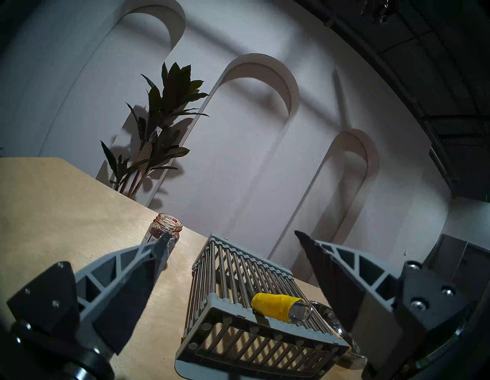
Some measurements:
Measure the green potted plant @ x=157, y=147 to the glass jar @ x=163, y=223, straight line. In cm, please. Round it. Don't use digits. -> One hundred thirty-one centimetres
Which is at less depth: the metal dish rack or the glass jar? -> The metal dish rack
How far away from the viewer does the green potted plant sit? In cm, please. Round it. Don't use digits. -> One hundred forty-five centimetres
